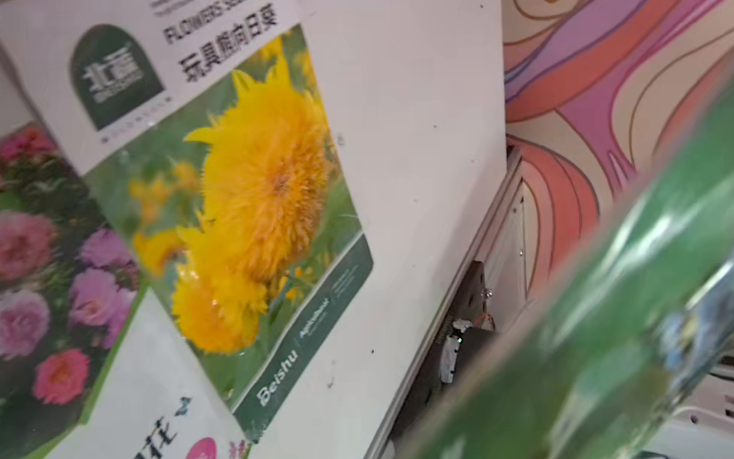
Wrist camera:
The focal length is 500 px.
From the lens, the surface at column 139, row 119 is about 6.4 in away.
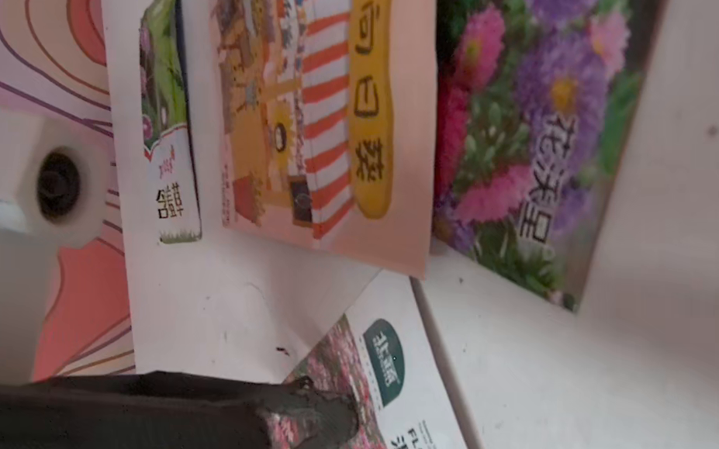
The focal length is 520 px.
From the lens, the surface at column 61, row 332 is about 23.8 in away.
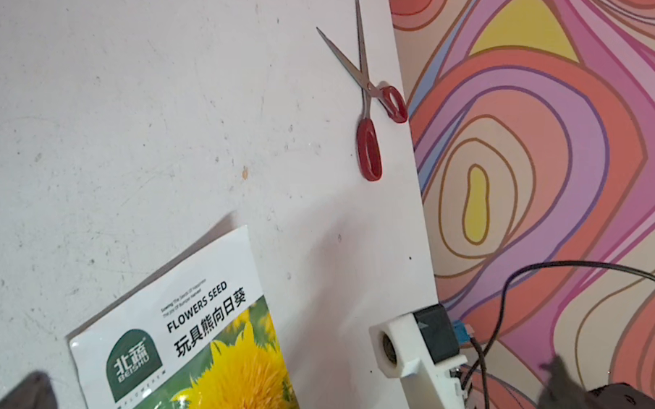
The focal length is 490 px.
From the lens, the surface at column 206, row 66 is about 10.8 in away.
